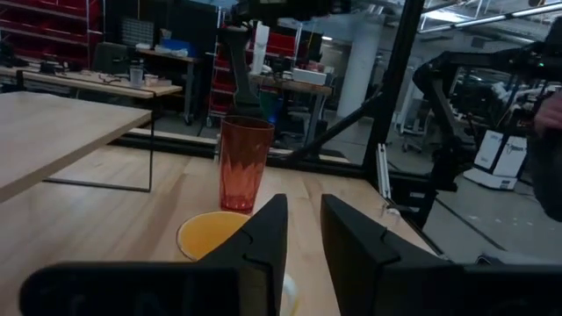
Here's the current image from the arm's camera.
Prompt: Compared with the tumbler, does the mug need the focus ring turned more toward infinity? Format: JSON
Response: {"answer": "no"}

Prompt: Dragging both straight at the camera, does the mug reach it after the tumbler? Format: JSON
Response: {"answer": "no"}

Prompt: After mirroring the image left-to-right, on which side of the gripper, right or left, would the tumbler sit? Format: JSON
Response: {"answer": "right"}

